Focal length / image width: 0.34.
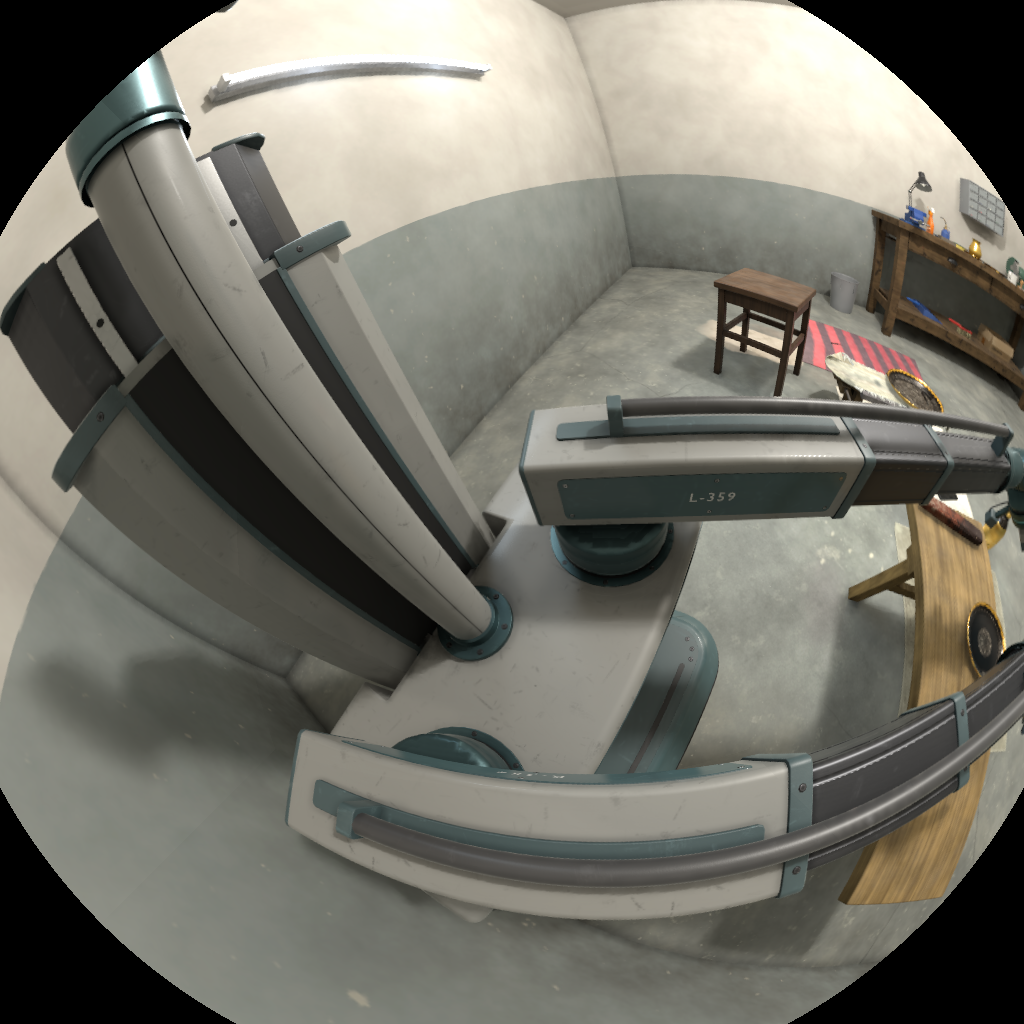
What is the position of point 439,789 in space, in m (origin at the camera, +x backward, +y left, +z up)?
(-0.151, 0.041, -0.156)

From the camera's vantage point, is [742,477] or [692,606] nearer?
[742,477]

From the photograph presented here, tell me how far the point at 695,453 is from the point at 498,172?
1716 mm

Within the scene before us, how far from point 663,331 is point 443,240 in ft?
4.185

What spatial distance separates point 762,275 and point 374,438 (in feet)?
5.541

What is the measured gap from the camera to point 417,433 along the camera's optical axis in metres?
0.296

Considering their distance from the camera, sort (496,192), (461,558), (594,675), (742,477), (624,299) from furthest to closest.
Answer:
1. (624,299)
2. (496,192)
3. (461,558)
4. (594,675)
5. (742,477)

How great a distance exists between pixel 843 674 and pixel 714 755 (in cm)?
40.9

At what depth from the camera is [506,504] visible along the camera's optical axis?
473 mm

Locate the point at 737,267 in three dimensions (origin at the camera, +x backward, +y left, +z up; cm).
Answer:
(-200.2, -189.3, 205.2)

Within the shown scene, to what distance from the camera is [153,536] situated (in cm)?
14.1

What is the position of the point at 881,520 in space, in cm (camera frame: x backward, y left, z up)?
(-69.8, -122.9, -2.8)

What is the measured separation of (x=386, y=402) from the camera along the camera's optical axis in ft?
0.849

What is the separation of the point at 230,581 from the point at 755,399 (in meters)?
0.419

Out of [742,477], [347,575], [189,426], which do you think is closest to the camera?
[189,426]

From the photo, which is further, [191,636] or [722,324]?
[722,324]

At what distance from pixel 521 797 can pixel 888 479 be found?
40.9 centimetres

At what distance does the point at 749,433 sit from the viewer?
0.792ft

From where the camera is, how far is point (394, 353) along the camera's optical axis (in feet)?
3.459

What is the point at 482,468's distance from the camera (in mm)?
1336

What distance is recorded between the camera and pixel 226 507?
0.560ft

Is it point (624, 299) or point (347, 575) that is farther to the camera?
point (624, 299)

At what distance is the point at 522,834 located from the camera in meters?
0.127
